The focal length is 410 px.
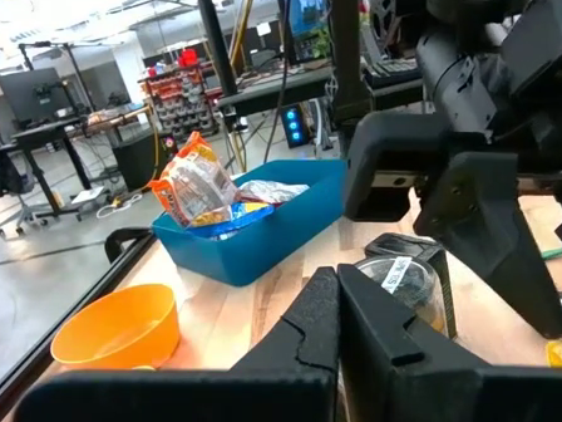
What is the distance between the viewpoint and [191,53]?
4.702 m

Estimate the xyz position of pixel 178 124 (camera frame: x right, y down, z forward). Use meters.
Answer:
(-1.235, -1.042, 4.972)

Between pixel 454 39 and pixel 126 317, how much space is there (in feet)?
1.330

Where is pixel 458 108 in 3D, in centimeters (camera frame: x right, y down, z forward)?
(9.9, -5.7, 22.2)

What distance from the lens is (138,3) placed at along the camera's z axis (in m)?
4.514

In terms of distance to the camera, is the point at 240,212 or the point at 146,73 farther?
the point at 146,73

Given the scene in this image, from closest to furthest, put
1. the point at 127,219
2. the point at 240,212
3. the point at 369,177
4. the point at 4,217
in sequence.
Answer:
the point at 369,177, the point at 240,212, the point at 127,219, the point at 4,217

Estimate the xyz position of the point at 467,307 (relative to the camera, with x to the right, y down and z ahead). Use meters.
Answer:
(0.160, 0.083, 0.342)

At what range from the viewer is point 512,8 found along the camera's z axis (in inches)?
8.31

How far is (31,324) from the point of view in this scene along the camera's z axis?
8.127 ft

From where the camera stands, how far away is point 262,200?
52.2cm

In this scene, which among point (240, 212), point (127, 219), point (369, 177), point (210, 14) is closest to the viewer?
point (369, 177)

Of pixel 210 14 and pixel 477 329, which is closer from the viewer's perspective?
pixel 477 329

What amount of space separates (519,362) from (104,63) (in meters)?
5.301

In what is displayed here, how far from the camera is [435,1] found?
234 mm

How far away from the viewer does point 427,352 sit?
6.1cm

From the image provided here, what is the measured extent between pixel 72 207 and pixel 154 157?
0.982 m

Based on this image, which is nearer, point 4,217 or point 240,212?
point 240,212

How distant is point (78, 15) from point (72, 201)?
2050mm

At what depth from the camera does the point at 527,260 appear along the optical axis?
162 mm

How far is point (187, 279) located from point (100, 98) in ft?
16.269

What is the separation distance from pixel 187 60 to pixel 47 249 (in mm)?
2541

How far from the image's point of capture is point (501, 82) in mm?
196
